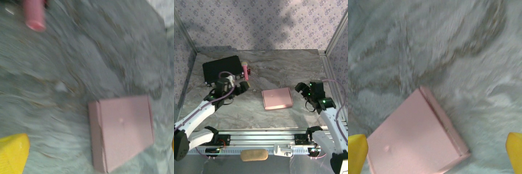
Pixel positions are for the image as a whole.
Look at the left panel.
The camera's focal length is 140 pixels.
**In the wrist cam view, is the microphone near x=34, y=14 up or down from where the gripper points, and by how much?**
You need 79 mm up.

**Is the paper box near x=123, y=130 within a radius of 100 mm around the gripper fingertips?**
No.

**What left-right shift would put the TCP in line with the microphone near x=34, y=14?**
From here, 94 mm to the left.

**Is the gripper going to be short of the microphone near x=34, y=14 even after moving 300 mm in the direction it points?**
No.

